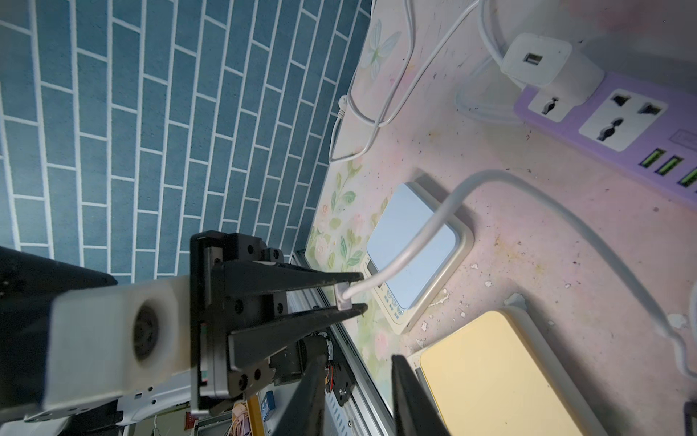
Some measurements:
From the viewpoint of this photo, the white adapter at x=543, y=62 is 6.8 inches away.
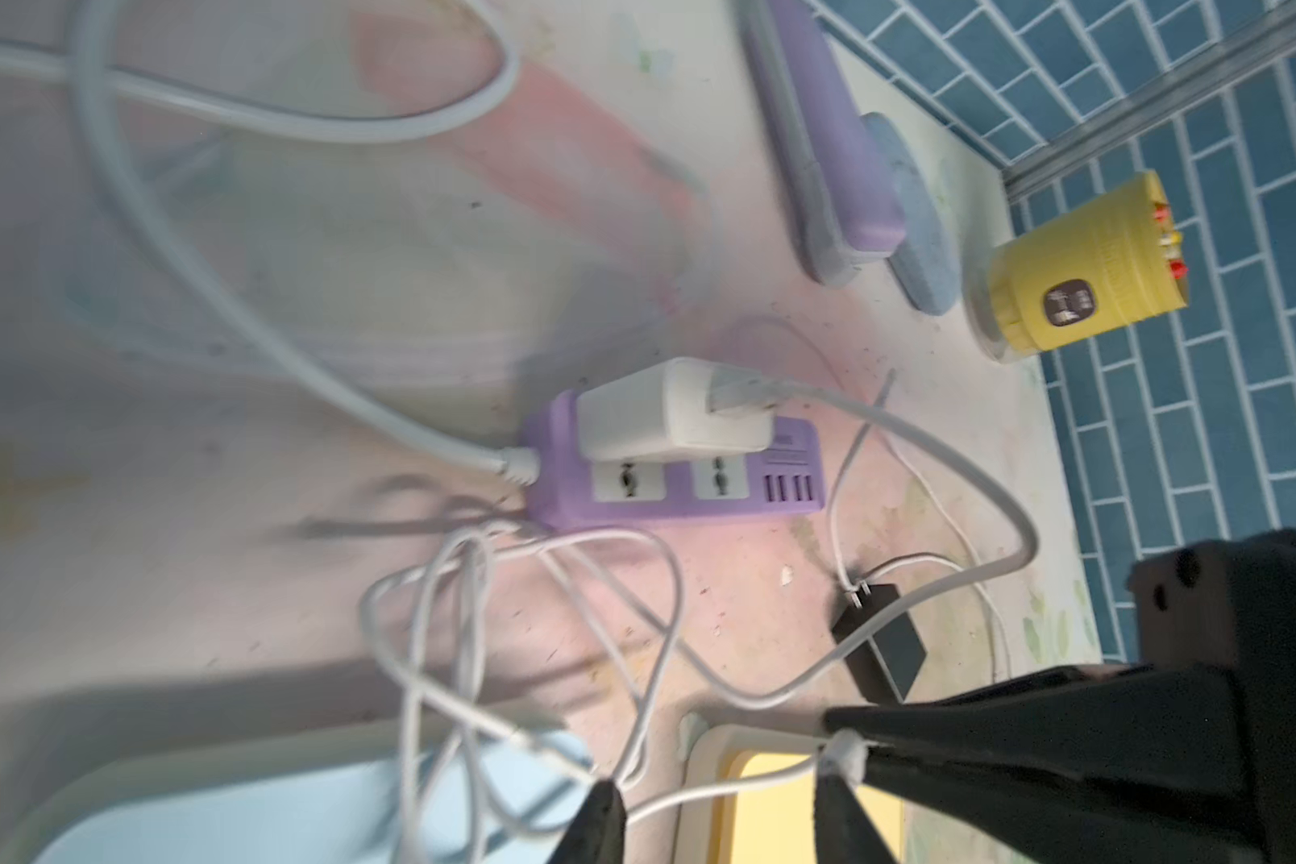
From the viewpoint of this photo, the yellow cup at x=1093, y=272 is 18.1 inches away.
